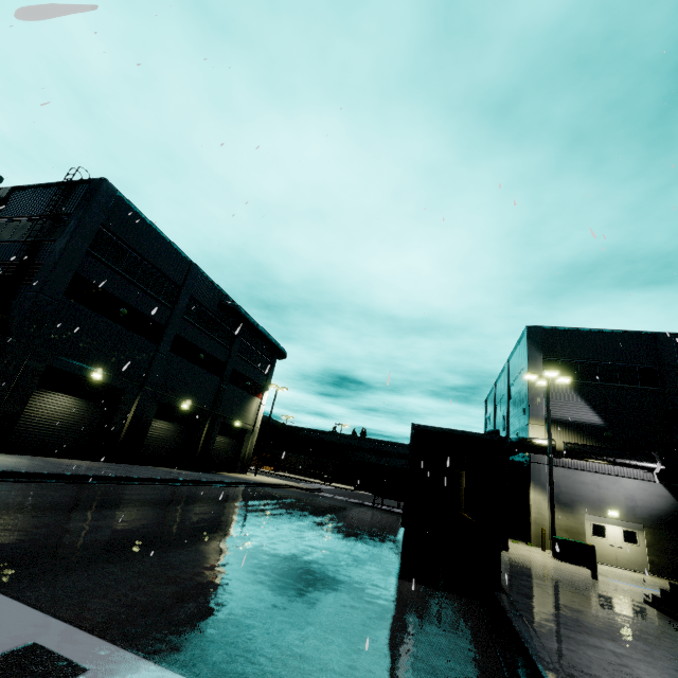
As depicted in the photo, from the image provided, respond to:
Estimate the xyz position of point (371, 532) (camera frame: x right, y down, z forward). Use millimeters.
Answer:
(1494, 8942, 15680)

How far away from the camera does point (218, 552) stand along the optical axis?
810 centimetres

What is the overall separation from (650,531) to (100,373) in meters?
33.6

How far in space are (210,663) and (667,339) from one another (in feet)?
102

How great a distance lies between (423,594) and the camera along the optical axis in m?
7.94

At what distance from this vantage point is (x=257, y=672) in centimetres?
390

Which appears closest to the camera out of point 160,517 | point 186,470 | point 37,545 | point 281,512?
point 37,545

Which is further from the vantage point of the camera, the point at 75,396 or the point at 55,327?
the point at 75,396

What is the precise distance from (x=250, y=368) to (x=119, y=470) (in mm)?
18401

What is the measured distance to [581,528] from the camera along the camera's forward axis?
20.6 m

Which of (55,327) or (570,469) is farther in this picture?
(570,469)

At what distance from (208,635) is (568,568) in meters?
16.5

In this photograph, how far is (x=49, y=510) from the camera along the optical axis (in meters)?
8.87

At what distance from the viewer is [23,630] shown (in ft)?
12.5

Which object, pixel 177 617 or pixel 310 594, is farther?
pixel 310 594

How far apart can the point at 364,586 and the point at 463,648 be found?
2682 millimetres

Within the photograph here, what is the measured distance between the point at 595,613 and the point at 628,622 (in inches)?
26.2

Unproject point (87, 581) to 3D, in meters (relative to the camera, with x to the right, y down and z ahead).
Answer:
(-3.94, 3.79, 5.31)

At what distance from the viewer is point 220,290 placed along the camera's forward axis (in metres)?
30.1

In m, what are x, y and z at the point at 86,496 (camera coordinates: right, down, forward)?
(-8.50, 5.29, 11.41)

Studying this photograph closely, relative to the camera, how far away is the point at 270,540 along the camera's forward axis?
33.7 ft

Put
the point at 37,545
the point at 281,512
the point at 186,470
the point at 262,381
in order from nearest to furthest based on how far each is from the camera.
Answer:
1. the point at 37,545
2. the point at 281,512
3. the point at 186,470
4. the point at 262,381

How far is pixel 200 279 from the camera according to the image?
1086 inches
